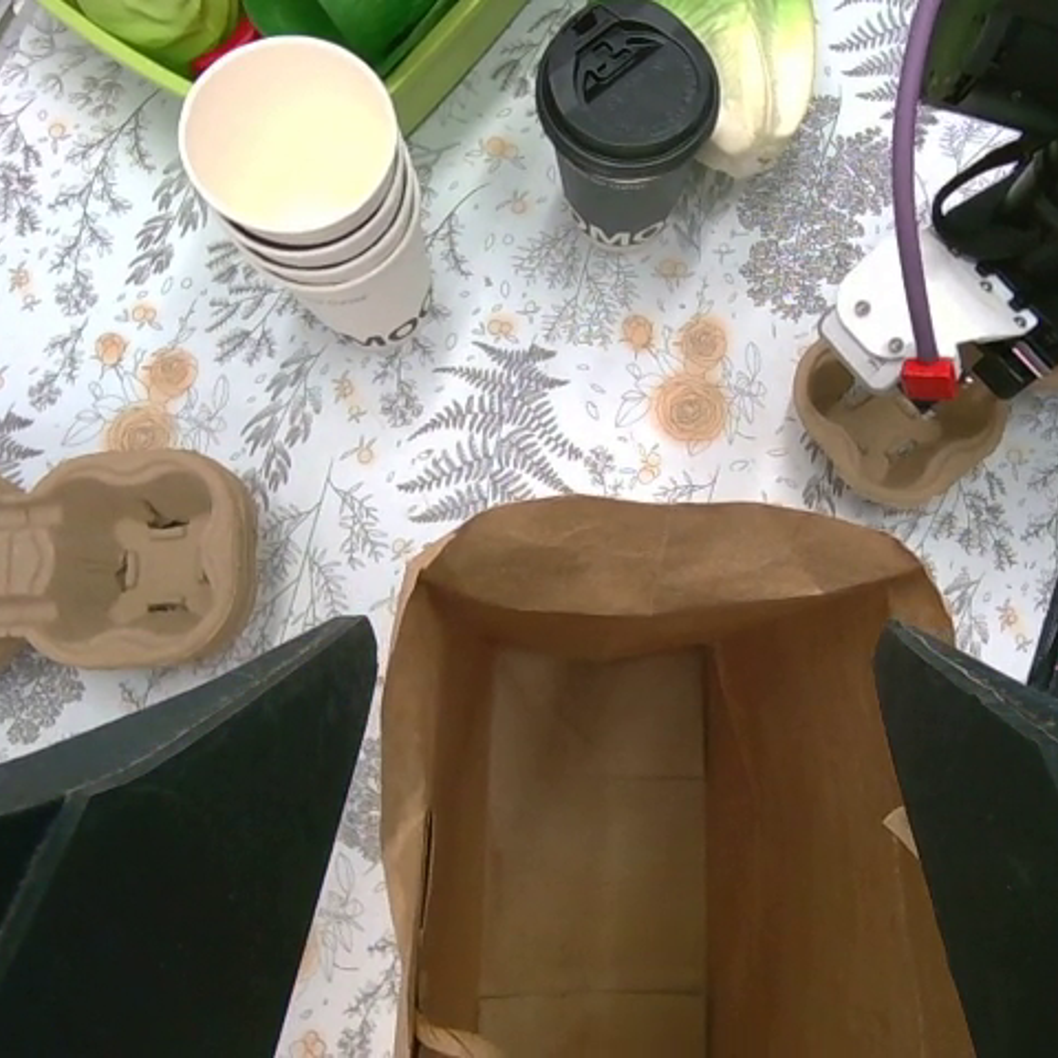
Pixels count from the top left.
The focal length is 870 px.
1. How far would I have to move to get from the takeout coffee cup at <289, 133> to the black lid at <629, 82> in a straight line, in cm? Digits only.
15.9
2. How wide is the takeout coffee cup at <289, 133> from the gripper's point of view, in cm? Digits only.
9.0
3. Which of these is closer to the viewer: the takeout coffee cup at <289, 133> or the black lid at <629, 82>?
takeout coffee cup
